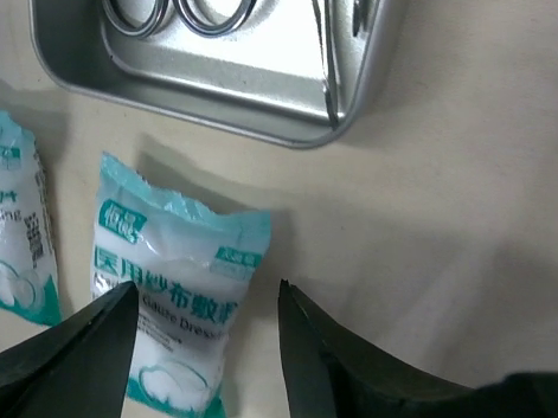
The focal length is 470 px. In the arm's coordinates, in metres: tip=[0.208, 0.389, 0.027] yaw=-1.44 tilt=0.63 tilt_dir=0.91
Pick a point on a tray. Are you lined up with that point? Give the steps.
Tray: at (251, 81)
Where the gripper would land, going straight down: (206, 295)
Offset right in the picture ≈ 0.010 m
Offset up in the picture ≈ 0.065 m
Picture right, in the arm's axes = (cos(yaw), sin(yaw)) = (cos(-1.44), sin(-1.44)) = (0.130, -0.991)
Picture up, in the arm's axes = (-sin(yaw), cos(yaw)) = (0.991, 0.130)
Move = offset right × picture right + offset up × picture up = 0.010 × (0.130, -0.991) + 0.065 × (0.991, 0.130) = (0.066, -0.001) m
Goal = tip + move = (0.208, 0.389) + (0.066, -0.001) = (0.274, 0.388) m
Distance to move = √(0.066² + (-0.001)²) = 0.066 m
Lined up (within 0.02 m)? 0.066 ≥ 0.02, so no
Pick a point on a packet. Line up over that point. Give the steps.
Packet: at (191, 258)
Where the gripper would land, going straight down: (206, 295)
Offset right in the picture ≈ 0.000 m
Offset up in the picture ≈ 0.017 m
Picture right, in the arm's axes = (cos(yaw), sin(yaw)) = (cos(-1.44), sin(-1.44)) = (0.130, -0.991)
Picture up, in the arm's axes = (-sin(yaw), cos(yaw)) = (0.991, 0.130)
Move = offset right × picture right + offset up × picture up = 0.000 × (0.130, -0.991) + 0.017 × (0.991, 0.130) = (0.017, 0.002) m
Goal = tip + move = (0.208, 0.389) + (0.017, 0.002) = (0.225, 0.391) m
Distance to move = √(0.017² + 0.002²) = 0.017 m
Lined up to begin with (within 0.02 m)? 0.017 < 0.02, so yes
